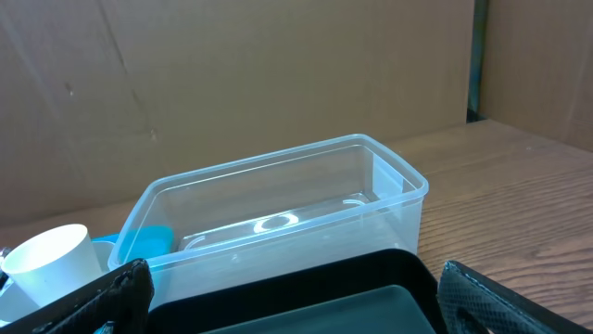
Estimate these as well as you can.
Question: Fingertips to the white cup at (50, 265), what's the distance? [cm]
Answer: roughly 31.5 centimeters

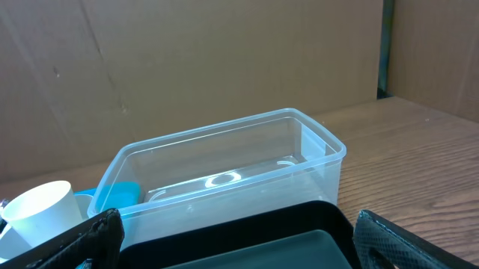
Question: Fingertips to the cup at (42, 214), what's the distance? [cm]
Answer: roughly 31.4 centimeters

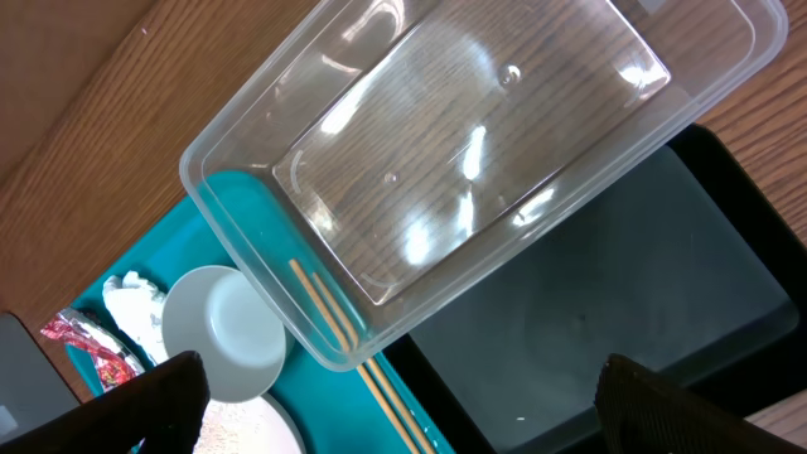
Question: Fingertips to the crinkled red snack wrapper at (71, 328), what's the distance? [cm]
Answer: roughly 44.1 centimeters

